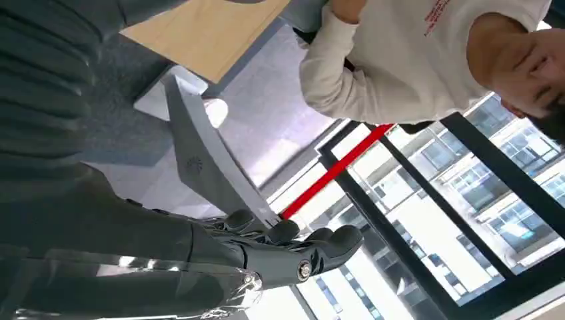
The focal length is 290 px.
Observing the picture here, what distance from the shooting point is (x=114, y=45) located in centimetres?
118.0
